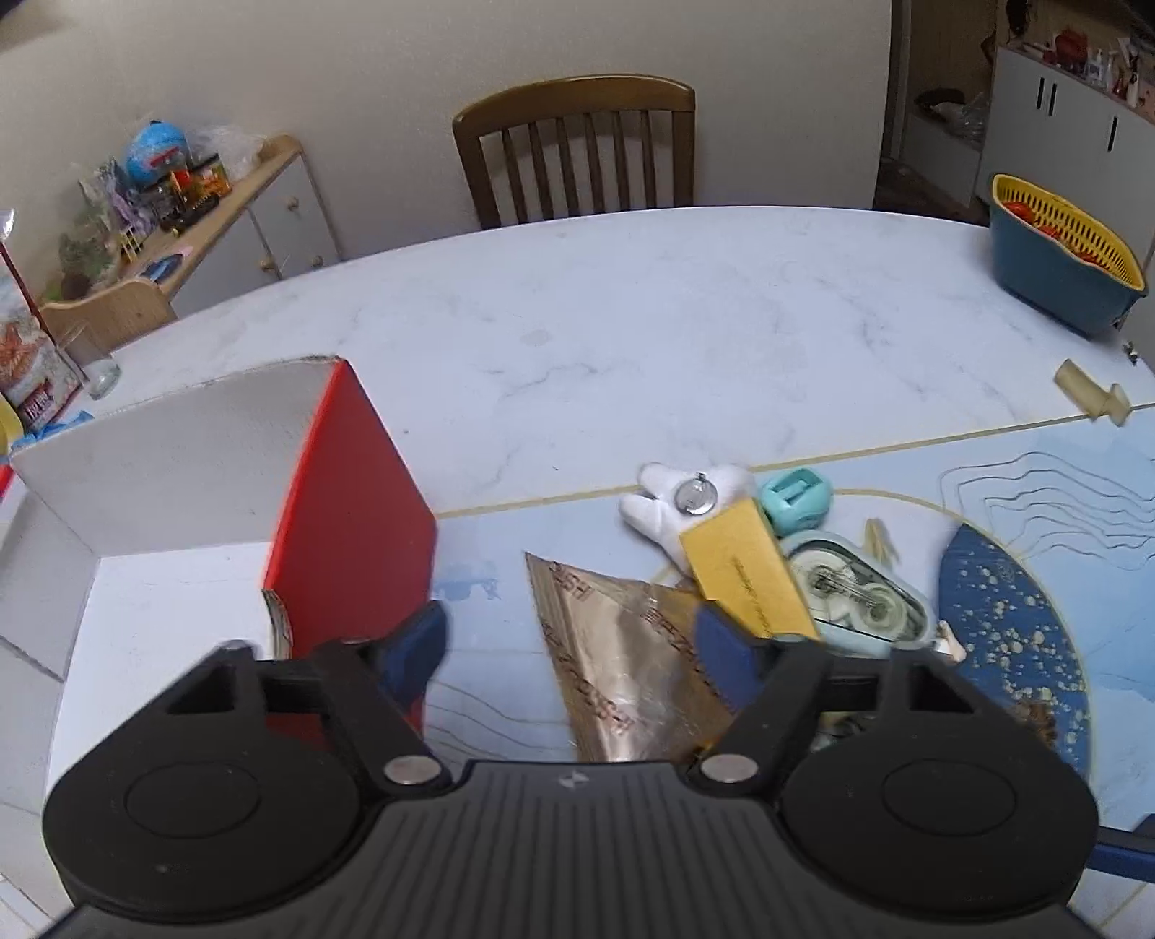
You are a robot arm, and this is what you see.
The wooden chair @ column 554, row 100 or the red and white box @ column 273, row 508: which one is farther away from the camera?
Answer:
The wooden chair.
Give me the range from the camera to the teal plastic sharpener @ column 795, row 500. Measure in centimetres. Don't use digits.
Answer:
Twenty-two centimetres.
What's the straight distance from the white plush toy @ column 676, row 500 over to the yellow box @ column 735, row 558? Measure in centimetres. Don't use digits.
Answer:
Five centimetres.
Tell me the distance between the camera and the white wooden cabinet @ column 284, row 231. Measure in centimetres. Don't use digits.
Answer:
Seventy-nine centimetres.
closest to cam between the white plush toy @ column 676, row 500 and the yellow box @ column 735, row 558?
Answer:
The yellow box.
